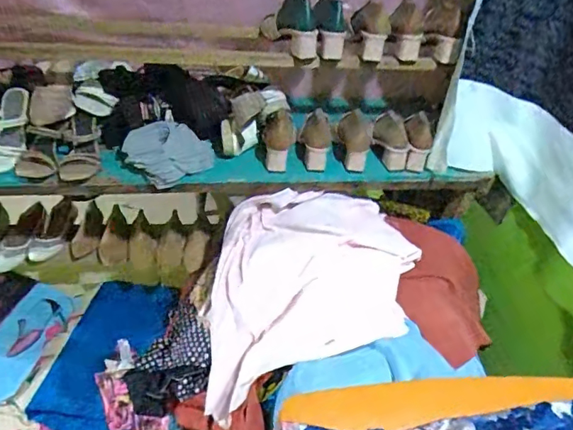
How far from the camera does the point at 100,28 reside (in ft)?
3.84

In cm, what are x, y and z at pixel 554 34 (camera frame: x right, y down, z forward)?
(58.5, -39.5, 110.8)

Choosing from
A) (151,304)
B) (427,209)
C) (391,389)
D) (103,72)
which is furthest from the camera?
(151,304)

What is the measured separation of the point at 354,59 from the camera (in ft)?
3.78

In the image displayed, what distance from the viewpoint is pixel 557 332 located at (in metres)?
1.23

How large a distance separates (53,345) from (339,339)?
3.159ft

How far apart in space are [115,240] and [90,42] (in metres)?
0.57

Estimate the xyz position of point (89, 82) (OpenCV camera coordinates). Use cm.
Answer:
(-48.4, -32.5, 119.4)

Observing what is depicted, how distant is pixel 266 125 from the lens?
123.1 centimetres

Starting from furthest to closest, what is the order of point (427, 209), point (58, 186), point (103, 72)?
point (427, 209) → point (103, 72) → point (58, 186)

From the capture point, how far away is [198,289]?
4.109 feet

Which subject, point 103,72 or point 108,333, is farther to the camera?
point 108,333

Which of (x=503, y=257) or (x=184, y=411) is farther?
(x=503, y=257)

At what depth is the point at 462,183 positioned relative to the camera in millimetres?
1299

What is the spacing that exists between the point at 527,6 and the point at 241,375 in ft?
3.26

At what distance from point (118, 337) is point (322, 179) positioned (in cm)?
76.8

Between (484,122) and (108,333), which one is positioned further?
(108,333)

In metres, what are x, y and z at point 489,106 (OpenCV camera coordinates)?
(0.495, -0.264, 1.230)

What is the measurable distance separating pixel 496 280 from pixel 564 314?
17.5 centimetres

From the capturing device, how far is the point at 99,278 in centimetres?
162.5

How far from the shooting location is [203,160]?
1157 millimetres

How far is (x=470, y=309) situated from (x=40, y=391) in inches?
43.62

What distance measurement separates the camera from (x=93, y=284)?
5.171 ft
